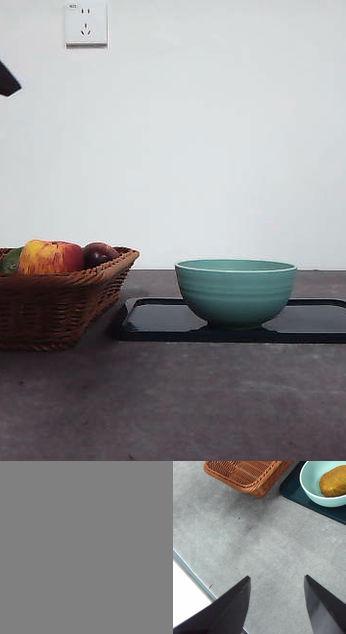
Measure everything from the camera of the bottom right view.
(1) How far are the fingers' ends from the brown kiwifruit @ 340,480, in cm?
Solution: 25.7 centimeters, roughly.
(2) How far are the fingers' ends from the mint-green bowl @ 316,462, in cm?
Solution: 30.2 centimeters, roughly.
